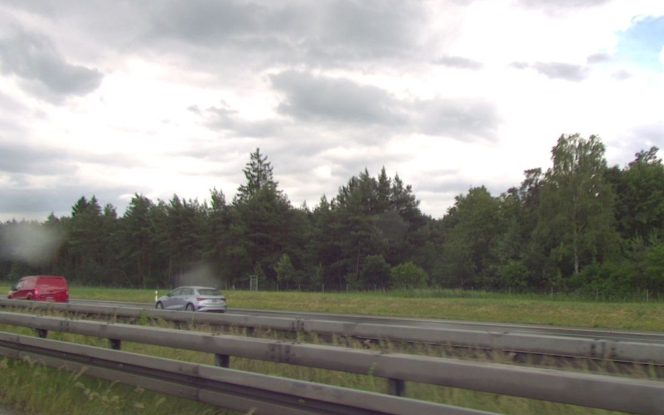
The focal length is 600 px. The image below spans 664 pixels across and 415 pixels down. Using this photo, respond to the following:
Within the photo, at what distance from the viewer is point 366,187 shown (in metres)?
69.2

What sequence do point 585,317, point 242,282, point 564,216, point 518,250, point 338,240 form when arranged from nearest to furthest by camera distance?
point 585,317 → point 564,216 → point 518,250 → point 338,240 → point 242,282

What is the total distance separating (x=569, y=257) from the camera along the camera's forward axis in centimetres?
5041

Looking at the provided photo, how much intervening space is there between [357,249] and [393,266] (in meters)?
9.48

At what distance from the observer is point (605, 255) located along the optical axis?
5328 centimetres

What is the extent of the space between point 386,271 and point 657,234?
1018 inches

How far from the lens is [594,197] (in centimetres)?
5144

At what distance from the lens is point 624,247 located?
48.8m

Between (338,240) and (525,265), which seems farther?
(338,240)

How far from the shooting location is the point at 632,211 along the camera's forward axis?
60.1m

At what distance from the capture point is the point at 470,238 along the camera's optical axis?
219 feet

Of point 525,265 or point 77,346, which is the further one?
point 525,265

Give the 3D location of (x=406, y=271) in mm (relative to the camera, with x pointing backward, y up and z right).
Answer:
(-58004, -6058, 7280)

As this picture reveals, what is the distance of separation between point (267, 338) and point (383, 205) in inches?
2305

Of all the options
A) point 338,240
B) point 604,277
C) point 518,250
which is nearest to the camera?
point 604,277

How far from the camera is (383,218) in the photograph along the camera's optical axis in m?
67.2

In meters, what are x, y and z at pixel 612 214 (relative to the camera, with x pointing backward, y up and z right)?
(-50.86, -0.63, 24.04)

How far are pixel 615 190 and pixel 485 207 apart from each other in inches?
562

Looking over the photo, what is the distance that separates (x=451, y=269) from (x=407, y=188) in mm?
14850

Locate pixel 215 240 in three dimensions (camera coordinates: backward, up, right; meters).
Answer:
(-80.19, -4.37, -15.22)

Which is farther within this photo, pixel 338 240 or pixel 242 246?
pixel 242 246

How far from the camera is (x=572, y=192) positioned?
4998 cm

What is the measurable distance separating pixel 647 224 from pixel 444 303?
2545 cm
